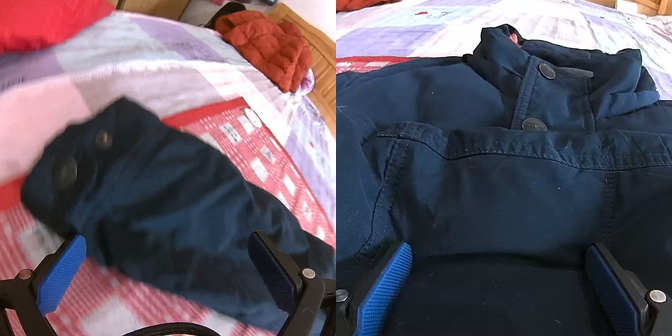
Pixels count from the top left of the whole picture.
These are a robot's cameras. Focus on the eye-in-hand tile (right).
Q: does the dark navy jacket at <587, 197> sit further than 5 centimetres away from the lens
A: Yes.
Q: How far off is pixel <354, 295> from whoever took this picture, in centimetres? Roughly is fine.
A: Around 6 centimetres.
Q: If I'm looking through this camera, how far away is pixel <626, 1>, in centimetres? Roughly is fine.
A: Around 119 centimetres.
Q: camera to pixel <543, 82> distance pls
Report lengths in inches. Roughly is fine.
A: Around 7 inches.
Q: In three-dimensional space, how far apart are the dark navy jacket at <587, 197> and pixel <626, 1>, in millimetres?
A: Around 1736 millimetres.
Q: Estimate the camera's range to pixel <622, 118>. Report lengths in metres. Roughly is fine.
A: Around 0.17 metres.
